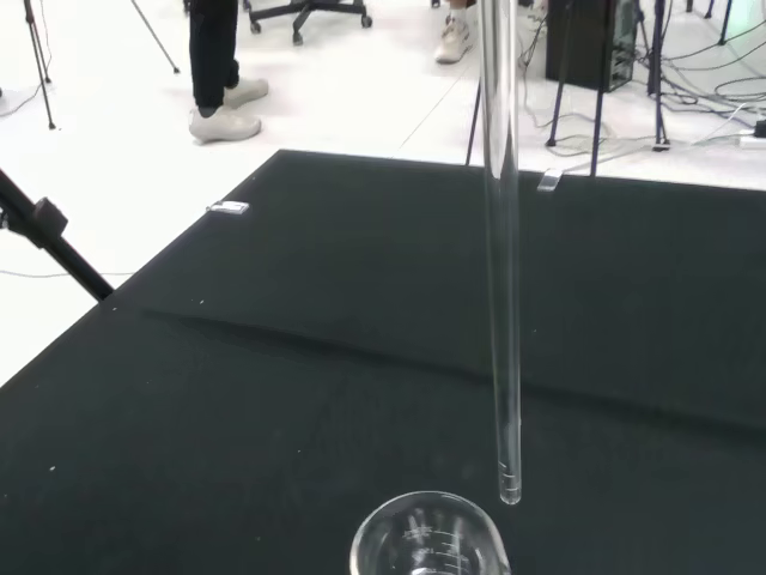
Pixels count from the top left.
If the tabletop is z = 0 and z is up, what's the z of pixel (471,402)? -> 0.0 centimeters.
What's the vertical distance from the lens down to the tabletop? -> 38.6 centimeters.
